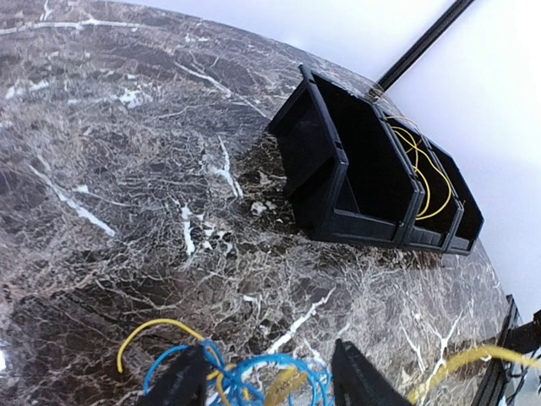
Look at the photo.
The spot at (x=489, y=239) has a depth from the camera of 60.3 cm.
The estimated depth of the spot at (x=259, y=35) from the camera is 49.1 cm.
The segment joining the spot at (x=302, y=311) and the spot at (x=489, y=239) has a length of 68.5 cm.
